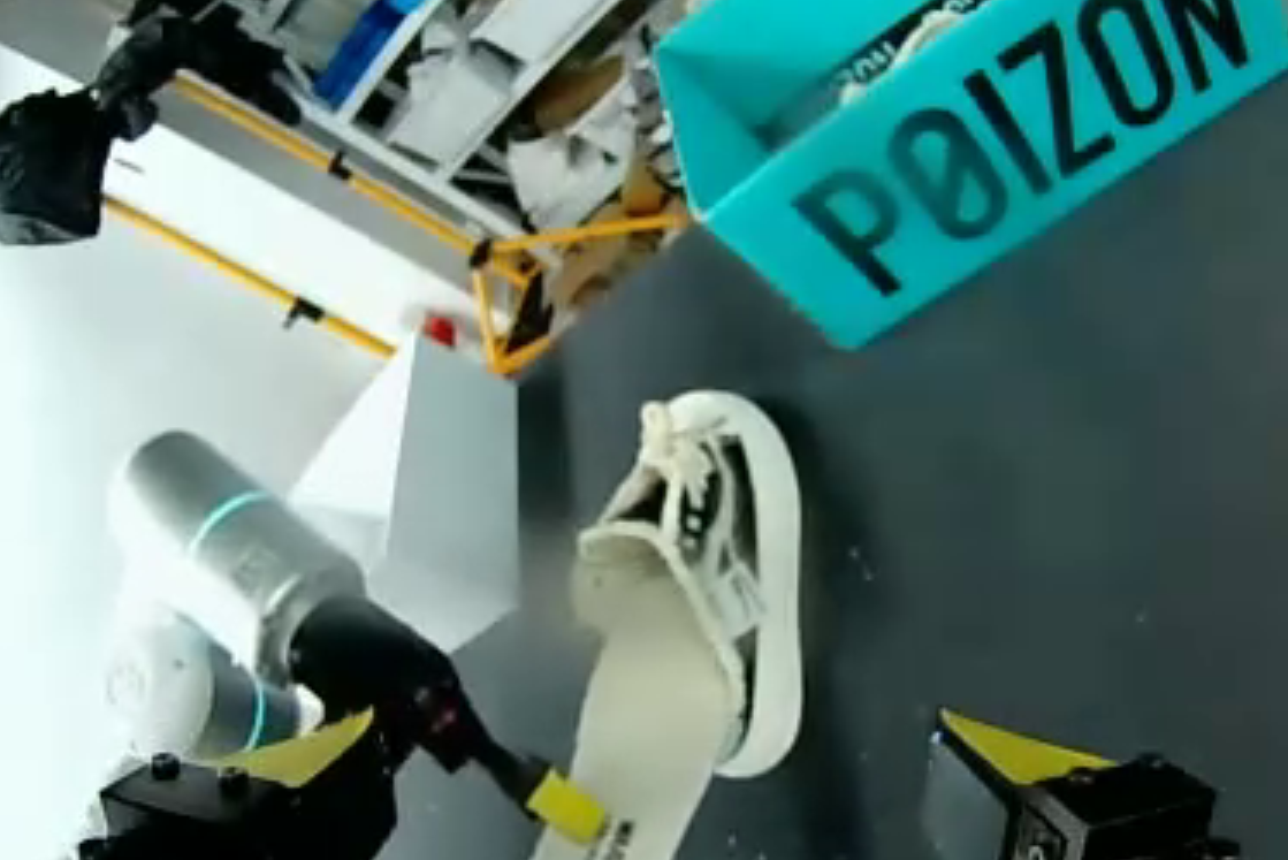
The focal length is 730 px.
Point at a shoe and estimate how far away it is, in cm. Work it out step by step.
Position in the image: (723, 537)
Edges: (589, 679), (800, 717)
Size in pixels = √((800 − 589)² + (717 − 679)²) = 214 px
True size ≈ 12.2 cm
Distance = focal length × true size ÷ size in pixels = 730 × 12.2 ÷ 214 = 41.6 cm
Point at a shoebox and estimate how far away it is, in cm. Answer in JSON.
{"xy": [1041, 105], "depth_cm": 32.5}
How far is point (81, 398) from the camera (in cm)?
147.9
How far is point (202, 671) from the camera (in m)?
0.38
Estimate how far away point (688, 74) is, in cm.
57.0
